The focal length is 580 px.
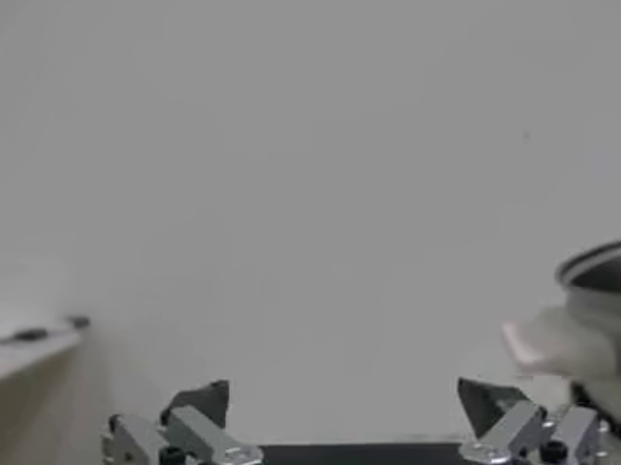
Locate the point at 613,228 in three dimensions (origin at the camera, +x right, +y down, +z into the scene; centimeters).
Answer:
(32.2, -0.4, 60.7)

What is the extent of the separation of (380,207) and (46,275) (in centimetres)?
41.1

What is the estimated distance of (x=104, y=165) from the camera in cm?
67.8

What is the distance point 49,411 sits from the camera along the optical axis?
0.705 metres

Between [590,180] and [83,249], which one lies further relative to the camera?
[83,249]

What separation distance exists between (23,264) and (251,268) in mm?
284

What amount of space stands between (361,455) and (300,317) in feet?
1.636

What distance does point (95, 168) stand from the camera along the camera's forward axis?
26.75 inches

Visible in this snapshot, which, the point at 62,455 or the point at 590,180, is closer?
the point at 590,180

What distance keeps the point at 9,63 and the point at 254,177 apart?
32.2 centimetres

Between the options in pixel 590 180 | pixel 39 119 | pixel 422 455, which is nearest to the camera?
pixel 422 455

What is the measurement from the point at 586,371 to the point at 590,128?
40.0 cm

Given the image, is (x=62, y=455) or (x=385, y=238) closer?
(x=385, y=238)

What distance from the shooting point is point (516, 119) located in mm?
612

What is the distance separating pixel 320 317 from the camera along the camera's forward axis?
25.84 inches

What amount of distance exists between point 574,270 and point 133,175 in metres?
0.494

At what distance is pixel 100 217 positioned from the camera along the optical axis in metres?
0.684

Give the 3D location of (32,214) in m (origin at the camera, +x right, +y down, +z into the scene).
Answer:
(-0.335, -0.022, 0.694)

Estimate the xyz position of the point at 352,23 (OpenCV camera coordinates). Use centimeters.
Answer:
(4.5, -22.5, 62.8)

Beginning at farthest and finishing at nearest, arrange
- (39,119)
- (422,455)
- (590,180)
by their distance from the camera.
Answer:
(39,119)
(590,180)
(422,455)

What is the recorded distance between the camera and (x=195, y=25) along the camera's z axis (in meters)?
0.651

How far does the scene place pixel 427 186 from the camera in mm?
631

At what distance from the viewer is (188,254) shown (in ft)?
2.207
